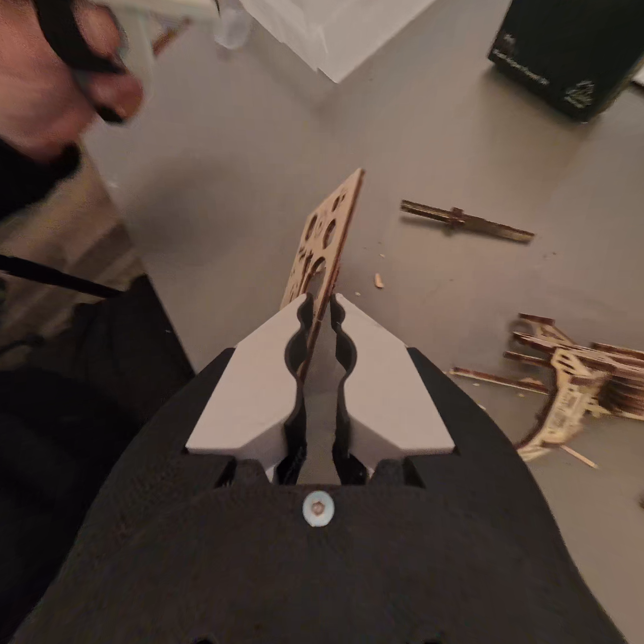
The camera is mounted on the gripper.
| farther item, the punched-out wooden sheet at (x=324, y=240) vs the spot at pixel (x=210, y=185) | spot at pixel (x=210, y=185) |
| the spot at pixel (x=524, y=115) depth estimate (inches) | 8.0 |
| camera range to the spot at pixel (x=599, y=180) (inches) | 7.2 |
